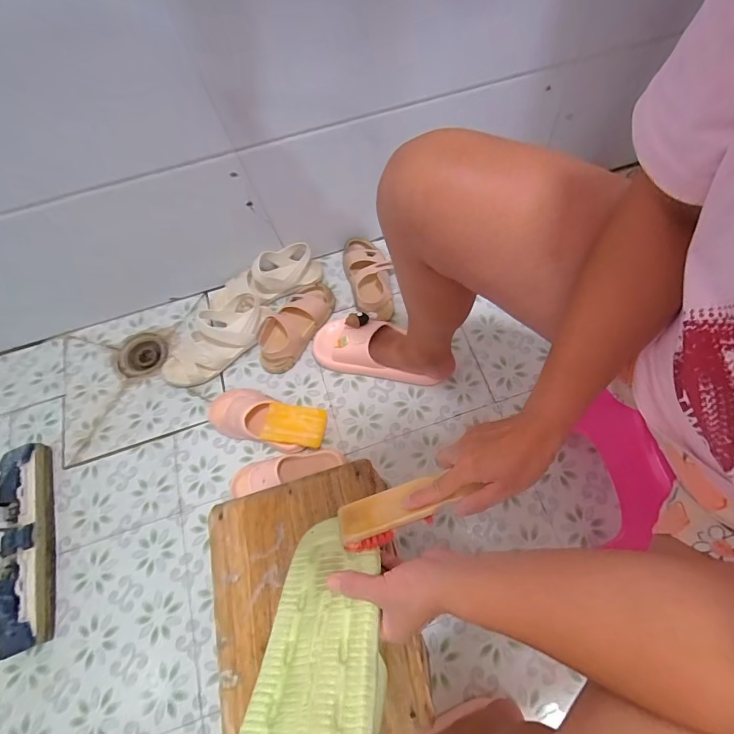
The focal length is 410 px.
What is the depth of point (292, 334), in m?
0.805
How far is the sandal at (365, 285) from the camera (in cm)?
87.0
